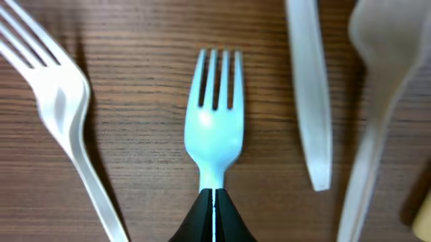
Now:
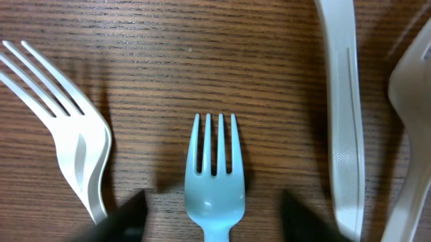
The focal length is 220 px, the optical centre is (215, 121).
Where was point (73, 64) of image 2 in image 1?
[45, 15]
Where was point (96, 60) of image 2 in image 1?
[68, 11]
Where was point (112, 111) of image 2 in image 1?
[88, 62]
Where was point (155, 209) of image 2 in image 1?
[136, 160]
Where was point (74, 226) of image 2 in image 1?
[63, 180]
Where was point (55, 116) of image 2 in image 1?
[32, 67]
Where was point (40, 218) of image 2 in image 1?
[30, 173]
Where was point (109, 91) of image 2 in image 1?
[83, 41]
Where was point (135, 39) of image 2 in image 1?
out of view
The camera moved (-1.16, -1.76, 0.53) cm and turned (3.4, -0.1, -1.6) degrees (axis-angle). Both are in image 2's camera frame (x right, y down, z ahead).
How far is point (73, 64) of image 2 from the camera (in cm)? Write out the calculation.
Same point in image 1: (45, 15)
Lens distortion: small
Without the rotation = (45, 15) rotated by (-3.4, 0.1, 1.6) degrees = (53, 26)
Disparity in y = 26 - 64 = -38 px
Pixels from centre = 26 - 121 = -95 px
Depth = (focal length * move down - pixels from centre * move ahead) / disparity = (220 * (-1.76) - (-95) * 0.53) / (-38) = (-387.2 - (-50.35)) / (-38) = -336.85 / (-38) = 8.9 cm
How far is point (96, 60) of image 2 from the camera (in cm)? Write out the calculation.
Same point in image 1: (68, 11)
Lens distortion: small
Without the rotation = (68, 11) rotated by (-3.4, 0.1, 1.6) degrees = (75, 23)
Disparity in y = 23 - 60 = -37 px
Pixels from centre = 23 - 121 = -98 px
Depth = (focal length * move down - pixels from centre * move ahead) / disparity = (220 * (-1.76) - (-98) * 0.53) / (-37) = (-387.2 - (-51.94)) / (-37) = -335.26 / (-37) = 9.1 cm
